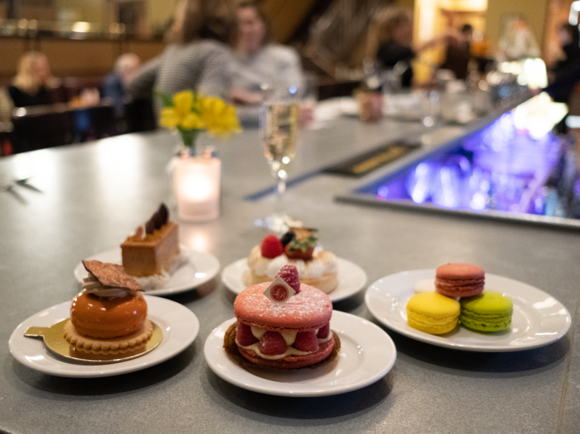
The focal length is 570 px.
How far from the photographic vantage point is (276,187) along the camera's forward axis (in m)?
1.48

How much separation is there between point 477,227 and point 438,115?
1875mm

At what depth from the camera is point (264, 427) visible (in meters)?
0.60

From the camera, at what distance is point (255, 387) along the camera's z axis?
0.61 metres

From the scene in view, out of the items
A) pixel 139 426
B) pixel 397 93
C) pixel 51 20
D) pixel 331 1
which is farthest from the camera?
pixel 331 1

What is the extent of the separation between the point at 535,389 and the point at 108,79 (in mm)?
5727

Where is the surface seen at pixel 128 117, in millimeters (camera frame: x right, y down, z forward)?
(-881, -545, 3097)

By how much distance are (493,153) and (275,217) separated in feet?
5.31

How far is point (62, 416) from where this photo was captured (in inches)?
24.1

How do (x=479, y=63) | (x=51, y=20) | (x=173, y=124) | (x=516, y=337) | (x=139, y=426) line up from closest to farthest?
1. (x=139, y=426)
2. (x=516, y=337)
3. (x=173, y=124)
4. (x=479, y=63)
5. (x=51, y=20)

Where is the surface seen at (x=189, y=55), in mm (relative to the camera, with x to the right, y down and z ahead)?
(-504, -810, 2851)

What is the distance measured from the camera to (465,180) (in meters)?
2.16

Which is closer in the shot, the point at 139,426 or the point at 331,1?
the point at 139,426

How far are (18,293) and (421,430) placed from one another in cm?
67

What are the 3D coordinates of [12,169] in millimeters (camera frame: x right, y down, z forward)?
(-878, -149, 1793)

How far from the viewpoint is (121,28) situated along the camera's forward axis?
792 cm

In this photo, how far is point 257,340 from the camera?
2.23 feet

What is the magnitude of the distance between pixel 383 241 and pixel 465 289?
45 centimetres

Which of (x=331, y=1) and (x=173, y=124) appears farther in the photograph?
(x=331, y=1)

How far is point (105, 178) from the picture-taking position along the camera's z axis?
1745 mm

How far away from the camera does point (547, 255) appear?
116 cm

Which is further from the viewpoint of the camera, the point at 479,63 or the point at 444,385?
the point at 479,63

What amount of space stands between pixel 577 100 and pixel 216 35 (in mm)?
4031
